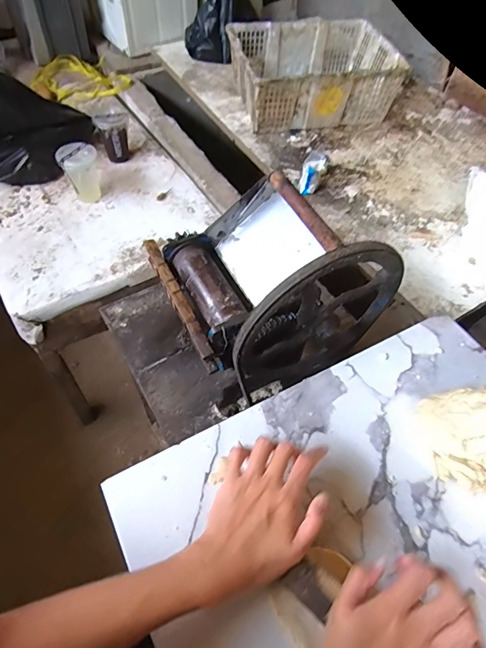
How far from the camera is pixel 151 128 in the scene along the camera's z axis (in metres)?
1.230

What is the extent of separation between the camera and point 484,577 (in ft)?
1.220

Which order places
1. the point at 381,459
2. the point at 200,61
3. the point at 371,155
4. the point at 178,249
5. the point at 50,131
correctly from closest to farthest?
the point at 381,459 < the point at 178,249 < the point at 50,131 < the point at 371,155 < the point at 200,61

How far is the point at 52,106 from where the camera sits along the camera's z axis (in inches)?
42.39

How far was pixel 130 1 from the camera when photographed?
130.2cm

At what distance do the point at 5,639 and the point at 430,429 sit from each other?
406 mm

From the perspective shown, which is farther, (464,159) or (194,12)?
(194,12)

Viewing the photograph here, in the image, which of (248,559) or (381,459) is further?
(381,459)

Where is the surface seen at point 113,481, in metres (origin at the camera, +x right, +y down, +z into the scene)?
(-0.134, 0.164, 0.412)

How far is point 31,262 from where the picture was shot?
2.944 feet

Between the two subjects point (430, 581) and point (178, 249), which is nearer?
point (430, 581)

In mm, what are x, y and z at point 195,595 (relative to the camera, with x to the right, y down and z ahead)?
(-36, 206, 301)

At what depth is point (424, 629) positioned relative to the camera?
29.4cm

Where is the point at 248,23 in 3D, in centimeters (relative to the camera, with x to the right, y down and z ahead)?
(1.7, -92.6, 122.6)

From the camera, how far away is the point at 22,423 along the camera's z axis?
135.2cm

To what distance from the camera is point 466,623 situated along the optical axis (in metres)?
0.293

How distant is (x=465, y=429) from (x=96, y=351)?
130.5 cm

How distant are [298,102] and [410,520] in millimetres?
1101

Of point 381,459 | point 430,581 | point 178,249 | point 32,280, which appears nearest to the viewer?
point 430,581

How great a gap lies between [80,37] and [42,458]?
148.4cm

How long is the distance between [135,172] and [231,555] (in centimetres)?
104.1

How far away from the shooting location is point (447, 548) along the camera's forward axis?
0.387m

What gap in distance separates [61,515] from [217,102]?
1.401m
